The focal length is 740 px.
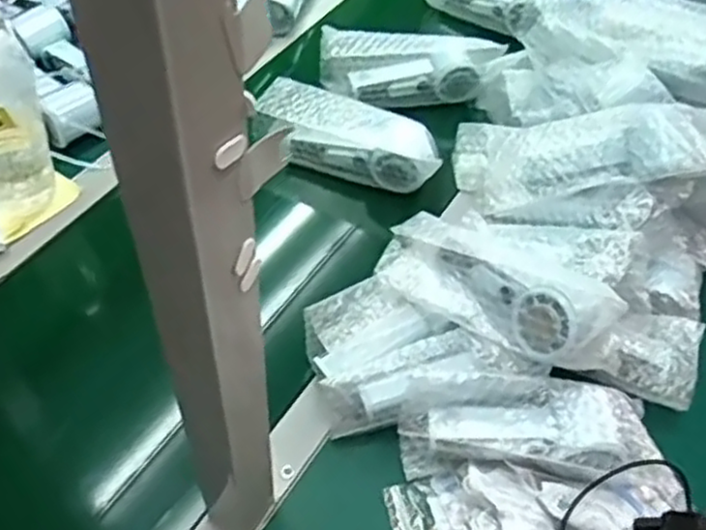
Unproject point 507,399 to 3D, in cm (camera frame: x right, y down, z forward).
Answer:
(12.2, 10.7, 58.3)

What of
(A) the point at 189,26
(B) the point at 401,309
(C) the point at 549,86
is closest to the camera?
(A) the point at 189,26

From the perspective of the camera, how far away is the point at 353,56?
846 millimetres

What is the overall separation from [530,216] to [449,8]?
16.77 inches

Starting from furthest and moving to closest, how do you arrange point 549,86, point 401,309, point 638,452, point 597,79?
point 549,86, point 597,79, point 401,309, point 638,452

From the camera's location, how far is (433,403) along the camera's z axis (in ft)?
1.919

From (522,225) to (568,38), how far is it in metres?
0.238

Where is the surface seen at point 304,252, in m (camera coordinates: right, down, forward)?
(-0.064, -0.016, 0.960)

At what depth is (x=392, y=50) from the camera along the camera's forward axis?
85.1cm

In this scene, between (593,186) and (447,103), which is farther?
(447,103)

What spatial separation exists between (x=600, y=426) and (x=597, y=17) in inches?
17.48

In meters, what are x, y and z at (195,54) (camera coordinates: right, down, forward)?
(-0.050, -0.066, 0.233)

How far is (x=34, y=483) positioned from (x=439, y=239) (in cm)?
51.1

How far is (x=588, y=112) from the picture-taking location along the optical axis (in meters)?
0.718

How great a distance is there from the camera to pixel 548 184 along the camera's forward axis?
68.9cm

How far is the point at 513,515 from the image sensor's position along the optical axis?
54.9 centimetres

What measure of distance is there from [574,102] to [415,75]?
0.195 metres

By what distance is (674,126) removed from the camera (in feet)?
2.103

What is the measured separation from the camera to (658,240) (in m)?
0.657

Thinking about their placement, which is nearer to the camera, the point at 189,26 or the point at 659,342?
the point at 189,26

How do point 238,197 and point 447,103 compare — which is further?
point 447,103

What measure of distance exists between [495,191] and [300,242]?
0.311 m

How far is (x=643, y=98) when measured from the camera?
2.308ft
